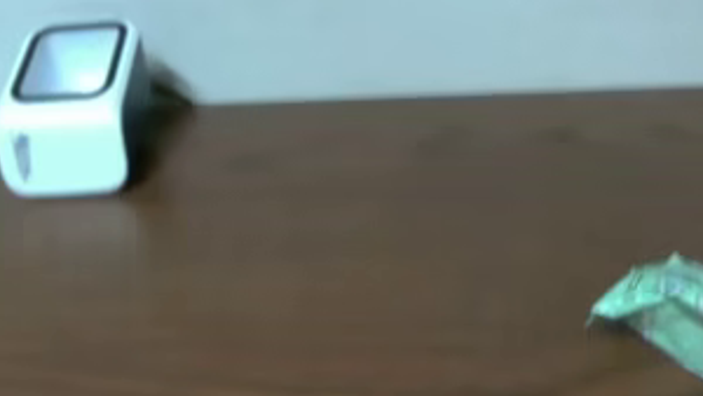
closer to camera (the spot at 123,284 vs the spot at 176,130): The spot at 123,284
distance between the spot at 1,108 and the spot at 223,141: 0.15 m
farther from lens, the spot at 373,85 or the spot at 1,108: The spot at 373,85
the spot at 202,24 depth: 0.59 m
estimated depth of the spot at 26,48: 0.53 m
